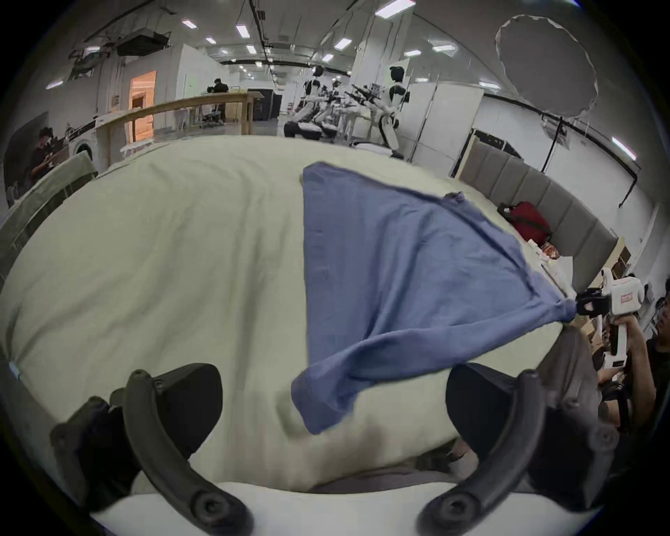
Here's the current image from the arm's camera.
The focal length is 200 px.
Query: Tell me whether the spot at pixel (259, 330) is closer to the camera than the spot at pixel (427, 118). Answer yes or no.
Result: Yes
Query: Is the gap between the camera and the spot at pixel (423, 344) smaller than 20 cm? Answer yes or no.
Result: Yes
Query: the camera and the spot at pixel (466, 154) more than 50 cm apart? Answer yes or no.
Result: Yes
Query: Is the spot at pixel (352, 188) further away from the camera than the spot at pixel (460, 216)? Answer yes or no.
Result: No
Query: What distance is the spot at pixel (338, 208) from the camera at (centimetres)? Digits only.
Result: 29.9
